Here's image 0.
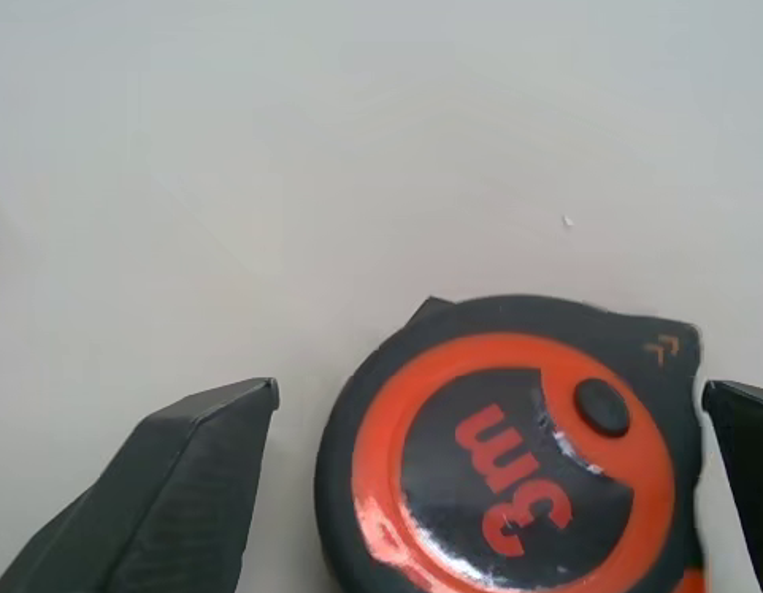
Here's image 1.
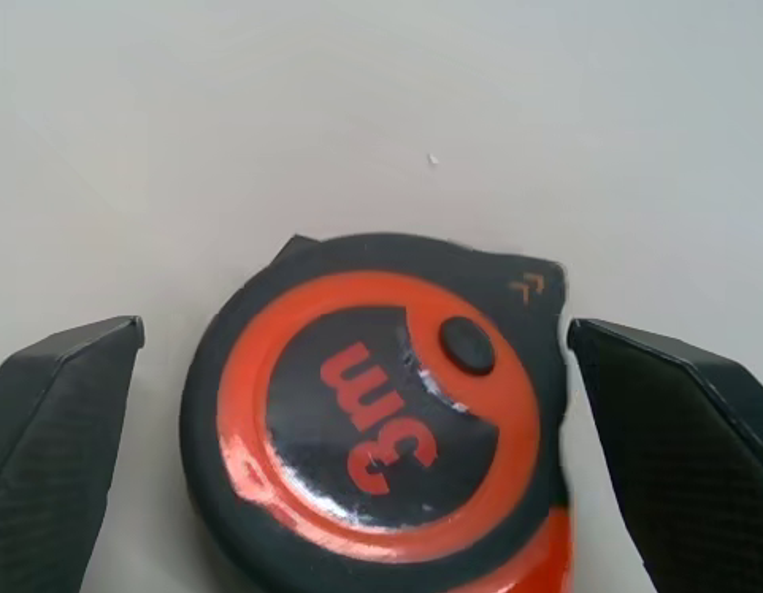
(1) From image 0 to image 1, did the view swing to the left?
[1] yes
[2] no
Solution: [2]
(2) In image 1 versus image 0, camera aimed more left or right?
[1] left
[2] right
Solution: [2]
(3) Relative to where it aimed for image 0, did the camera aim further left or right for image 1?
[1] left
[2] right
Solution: [2]
